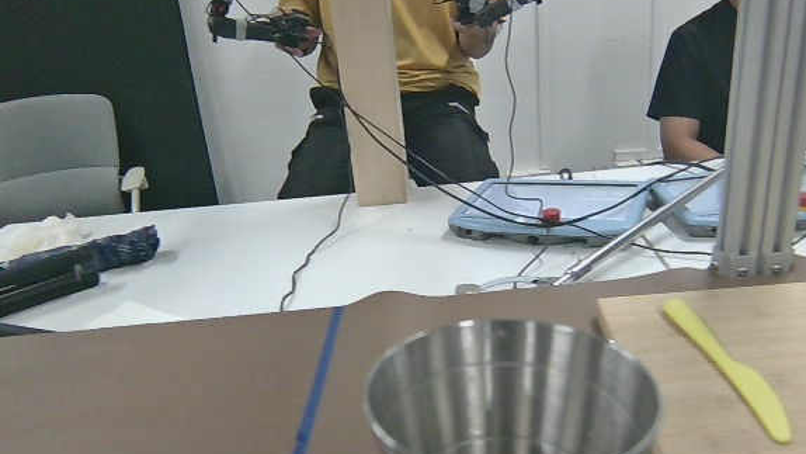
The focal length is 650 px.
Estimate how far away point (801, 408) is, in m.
0.387
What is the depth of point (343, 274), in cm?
82.2
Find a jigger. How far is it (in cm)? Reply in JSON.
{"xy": [516, 427], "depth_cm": 14.1}
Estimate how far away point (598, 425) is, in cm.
13.0
